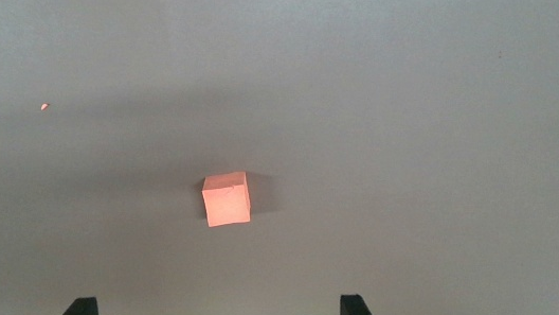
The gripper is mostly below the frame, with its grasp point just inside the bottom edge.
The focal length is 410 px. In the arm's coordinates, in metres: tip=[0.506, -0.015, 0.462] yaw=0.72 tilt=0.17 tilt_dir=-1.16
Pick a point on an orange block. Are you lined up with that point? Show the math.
Orange block: pixel (227, 198)
Going straight down, the gripper lands at: (252, 105)
Error right in the image ≈ -0.036 m
Error up in the image ≈ -0.125 m
Image right, in the arm's axes = (cos(yaw), sin(yaw)) = (cos(0.72), sin(0.72)) = (0.752, 0.659)
Image up, in the arm's axes = (-sin(yaw), cos(yaw)) = (-0.659, 0.752)
Move = error right * image right + error up * image up = -0.036 * (0.752, 0.659) + (-0.125) * (-0.659, 0.752) = (0.055, -0.118) m
Goal = tip + move = (0.506, -0.015) + (0.055, -0.118) = (0.561, -0.133) m
Length of the move = sqrt(0.055^2 + (-0.118)^2) = 0.130 m
Lined up (within 0.02 m)? 0.130 >= 0.02, so no
